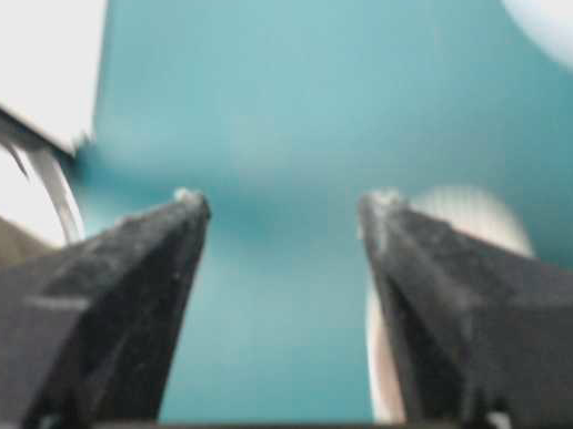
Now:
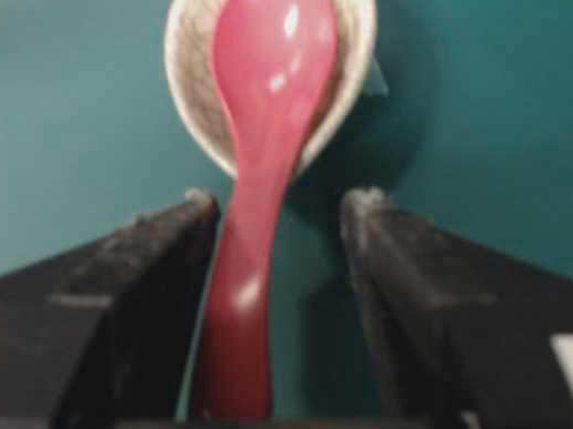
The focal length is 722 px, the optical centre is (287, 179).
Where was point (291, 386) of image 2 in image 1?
out of view
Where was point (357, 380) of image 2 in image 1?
out of view
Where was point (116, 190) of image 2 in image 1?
[316, 362]
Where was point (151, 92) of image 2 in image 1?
[352, 275]
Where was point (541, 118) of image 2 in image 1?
out of view
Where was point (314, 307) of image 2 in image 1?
out of view
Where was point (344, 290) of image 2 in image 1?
out of view
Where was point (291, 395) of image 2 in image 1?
out of view
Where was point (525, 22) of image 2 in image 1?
out of view
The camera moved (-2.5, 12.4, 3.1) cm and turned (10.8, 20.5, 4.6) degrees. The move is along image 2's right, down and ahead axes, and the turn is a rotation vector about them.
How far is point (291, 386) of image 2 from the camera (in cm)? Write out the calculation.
Match in image 1: out of view, so can't triangulate
Depth ≈ 18.2 cm
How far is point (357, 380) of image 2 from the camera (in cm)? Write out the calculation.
Match in image 1: out of view, so can't triangulate
Depth ≈ 18.0 cm
